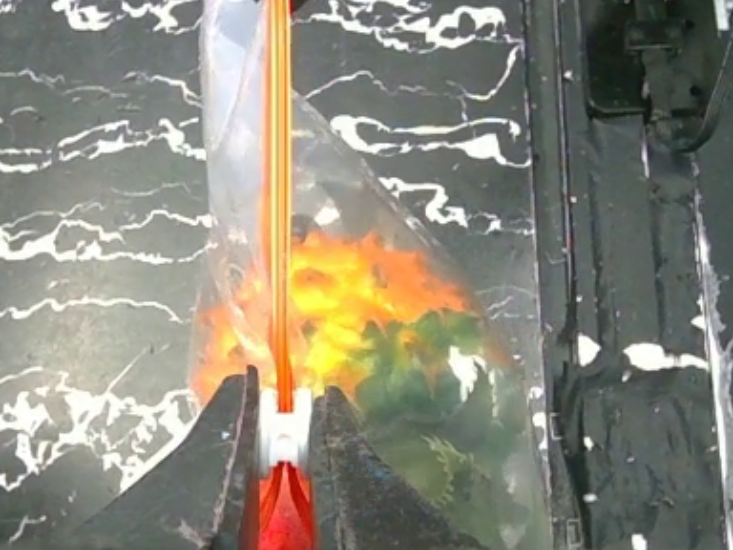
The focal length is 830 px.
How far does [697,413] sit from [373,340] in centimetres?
25.3

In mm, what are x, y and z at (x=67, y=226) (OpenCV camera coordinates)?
(-172, -28, 462)

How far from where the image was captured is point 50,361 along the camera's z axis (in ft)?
1.44

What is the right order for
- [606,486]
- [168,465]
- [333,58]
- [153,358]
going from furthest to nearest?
[333,58] → [153,358] → [606,486] → [168,465]

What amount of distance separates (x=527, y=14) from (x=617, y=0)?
48 mm

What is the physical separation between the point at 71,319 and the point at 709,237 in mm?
337

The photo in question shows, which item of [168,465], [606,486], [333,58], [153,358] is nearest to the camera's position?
[168,465]

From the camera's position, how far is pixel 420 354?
0.22m

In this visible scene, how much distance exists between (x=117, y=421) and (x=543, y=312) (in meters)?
0.23

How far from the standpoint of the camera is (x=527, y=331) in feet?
1.39

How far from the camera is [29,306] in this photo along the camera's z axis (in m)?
0.45

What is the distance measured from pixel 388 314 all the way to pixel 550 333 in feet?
0.74

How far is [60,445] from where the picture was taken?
1.391 ft

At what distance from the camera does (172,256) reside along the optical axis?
1.480ft

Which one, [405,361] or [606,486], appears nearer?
[405,361]

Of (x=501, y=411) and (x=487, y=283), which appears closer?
(x=501, y=411)

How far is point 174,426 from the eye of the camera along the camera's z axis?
42.3 cm

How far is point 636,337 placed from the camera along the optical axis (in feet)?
1.38

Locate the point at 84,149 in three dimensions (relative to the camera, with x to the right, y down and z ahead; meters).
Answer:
(-0.166, -0.074, 0.476)

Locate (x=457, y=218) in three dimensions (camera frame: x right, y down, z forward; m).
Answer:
(0.047, -0.030, 0.445)

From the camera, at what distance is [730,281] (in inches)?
16.58

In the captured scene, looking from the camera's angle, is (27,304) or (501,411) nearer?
(501,411)

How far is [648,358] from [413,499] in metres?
0.35
